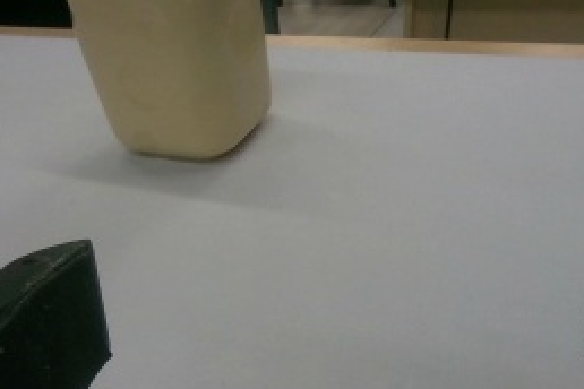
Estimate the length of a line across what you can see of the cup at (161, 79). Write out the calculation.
Real size: about 9.8 cm
Endpoints: (93, 79), (268, 79)
Size in the image = 268 - 93 = 175 px
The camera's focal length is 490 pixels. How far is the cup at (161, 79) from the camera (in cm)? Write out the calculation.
Depth = focal length * real size / size in the image = 490 * 9.8 / 175 = 27.4 cm
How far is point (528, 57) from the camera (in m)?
0.376
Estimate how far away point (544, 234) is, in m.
0.214
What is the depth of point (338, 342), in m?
0.179
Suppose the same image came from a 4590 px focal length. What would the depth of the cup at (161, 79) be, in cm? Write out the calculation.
Depth = focal length * real size / size in the image = 4590 * 9.8 / 175 = 257.0 cm
